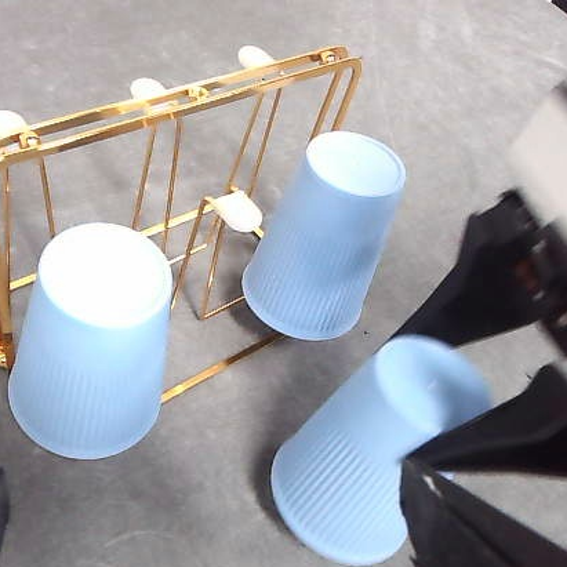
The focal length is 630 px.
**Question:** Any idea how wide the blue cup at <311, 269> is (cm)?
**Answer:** Around 6.9 centimetres across.

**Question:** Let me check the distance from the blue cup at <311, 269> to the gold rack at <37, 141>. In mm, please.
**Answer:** They're about 173 millimetres apart.

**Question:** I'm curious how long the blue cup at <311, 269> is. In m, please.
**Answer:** Roughly 0.125 metres at its longest.

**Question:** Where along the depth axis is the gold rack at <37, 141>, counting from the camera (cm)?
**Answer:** The camera is 26.3 centimetres from the gold rack at <37, 141>.

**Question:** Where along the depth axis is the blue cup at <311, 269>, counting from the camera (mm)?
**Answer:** 366 millimetres or so.

